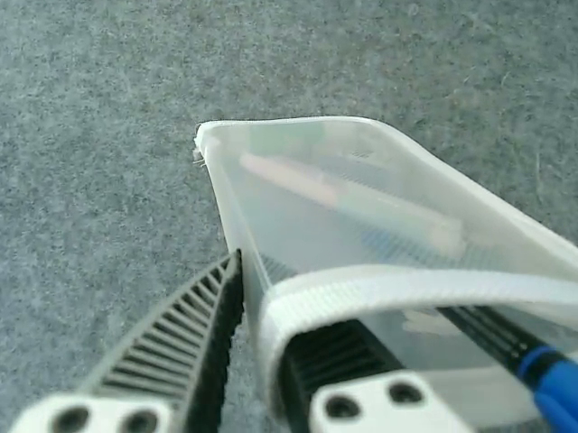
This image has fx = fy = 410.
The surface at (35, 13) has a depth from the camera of 29.1 centimeters.
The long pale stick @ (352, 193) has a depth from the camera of 24.6 centimeters.
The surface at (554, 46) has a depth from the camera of 28.3 centimeters.
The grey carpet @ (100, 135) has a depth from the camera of 27.4 centimeters.
